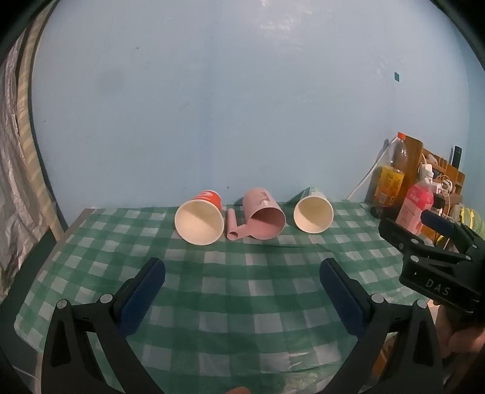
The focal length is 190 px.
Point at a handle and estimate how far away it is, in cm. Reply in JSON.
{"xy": [236, 232], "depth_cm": 35.1}
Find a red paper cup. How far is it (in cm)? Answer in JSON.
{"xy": [199, 220], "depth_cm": 36.8}
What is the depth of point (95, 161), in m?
0.353
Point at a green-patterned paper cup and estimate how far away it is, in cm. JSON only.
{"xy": [314, 211], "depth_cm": 40.4}
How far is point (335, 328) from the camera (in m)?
0.193
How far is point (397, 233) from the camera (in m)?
0.116
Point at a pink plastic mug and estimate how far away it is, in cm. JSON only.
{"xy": [265, 216], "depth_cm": 39.9}
